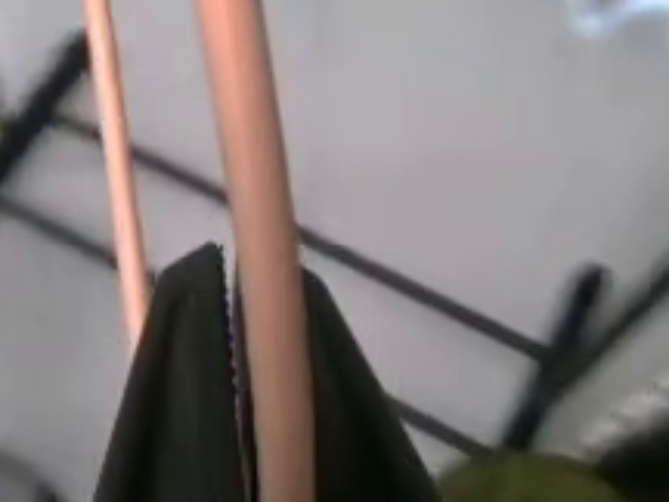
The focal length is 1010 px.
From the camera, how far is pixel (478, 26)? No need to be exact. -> The camera depth at pixel (478, 26) is 1.4m.
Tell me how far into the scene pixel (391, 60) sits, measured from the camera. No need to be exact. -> The camera's distance to pixel (391, 60) comes out to 1.4m.
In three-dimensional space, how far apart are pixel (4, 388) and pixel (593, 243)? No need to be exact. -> Measured in 3D, the distance from pixel (4, 388) to pixel (593, 243) is 0.7m.
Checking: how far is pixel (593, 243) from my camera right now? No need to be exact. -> Pixel (593, 243) sits 1.3m from the camera.
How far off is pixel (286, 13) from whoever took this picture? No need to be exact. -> The camera is separated from pixel (286, 13) by 1.4m.
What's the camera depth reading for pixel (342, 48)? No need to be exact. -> The estimated depth of pixel (342, 48) from the camera is 1.4m.
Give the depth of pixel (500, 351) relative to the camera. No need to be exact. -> Looking through the camera, pixel (500, 351) is about 1.2m away.
